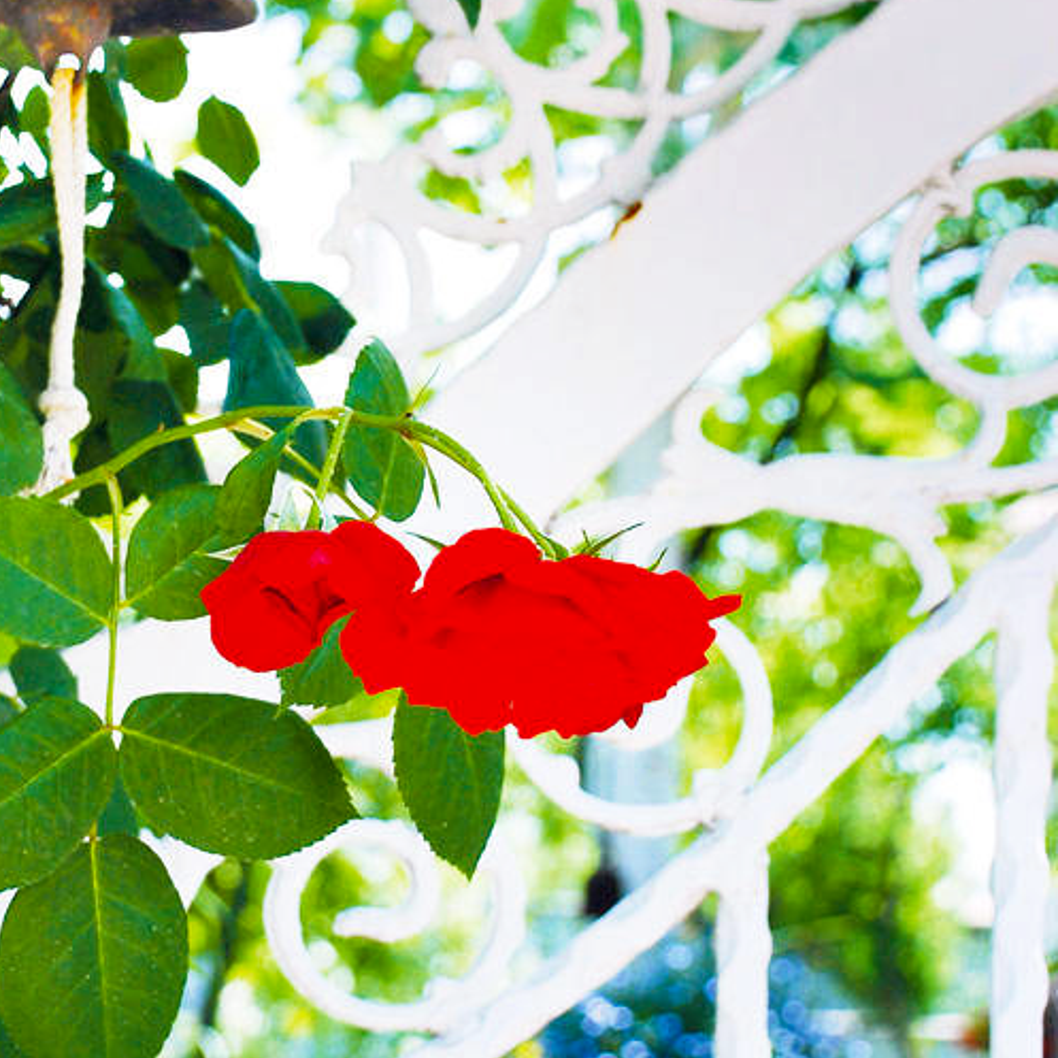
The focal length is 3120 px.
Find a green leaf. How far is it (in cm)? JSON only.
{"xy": [94, 969], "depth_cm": 76.1}
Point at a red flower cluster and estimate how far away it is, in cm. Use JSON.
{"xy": [469, 626], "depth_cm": 68.1}
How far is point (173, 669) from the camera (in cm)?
98.6
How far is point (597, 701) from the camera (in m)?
0.699
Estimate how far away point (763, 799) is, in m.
0.988
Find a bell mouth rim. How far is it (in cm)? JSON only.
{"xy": [120, 22], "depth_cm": 90.0}
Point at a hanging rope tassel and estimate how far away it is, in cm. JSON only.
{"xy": [71, 294], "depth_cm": 83.0}
